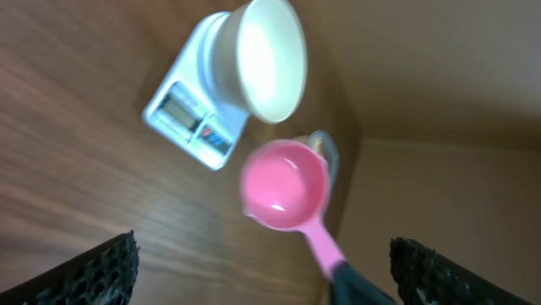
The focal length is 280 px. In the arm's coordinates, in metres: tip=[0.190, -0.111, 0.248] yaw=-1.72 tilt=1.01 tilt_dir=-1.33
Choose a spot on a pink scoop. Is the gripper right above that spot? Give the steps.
Pink scoop: pixel (284, 179)
Spot straight below the gripper: (22, 166)
Gap right in the picture ~ 0.143 m
Gap up in the picture ~ -0.012 m
Picture right, in the arm's axes = (cos(yaw), sin(yaw)) = (cos(-1.72), sin(-1.72)) = (-0.149, -0.989)
Picture up, in the arm's axes = (-sin(yaw), cos(yaw)) = (0.989, -0.149)
Move = gap right * picture right + gap up * picture up = 0.143 * (-0.149, -0.989) + (-0.012) * (0.989, -0.149) = (-0.033, -0.140) m
Goal = tip + move = (0.190, -0.111) + (-0.033, -0.140) = (0.157, -0.251) m
Distance to move = sqrt((-0.033)**2 + (-0.140)**2) = 0.144 m
Lined up (within 0.02 m)? 0.144 >= 0.02, so no
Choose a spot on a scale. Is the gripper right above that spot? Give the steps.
Scale: pixel (188, 113)
Spot straight below the gripper: (22, 166)
Gap right in the picture ~ 0.170 m
Gap up in the picture ~ 0.049 m
Picture right, in the arm's axes = (cos(yaw), sin(yaw)) = (cos(-1.72), sin(-1.72)) = (-0.149, -0.989)
Picture up, in the arm's axes = (-sin(yaw), cos(yaw)) = (0.989, -0.149)
Move = gap right * picture right + gap up * picture up = 0.170 * (-0.149, -0.989) + 0.049 * (0.989, -0.149) = (0.023, -0.175) m
Goal = tip + move = (0.190, -0.111) + (0.023, -0.175) = (0.213, -0.286) m
Distance to move = sqrt(0.023**2 + (-0.175)**2) = 0.177 m
Lined up (within 0.02 m)? 0.177 >= 0.02, so no
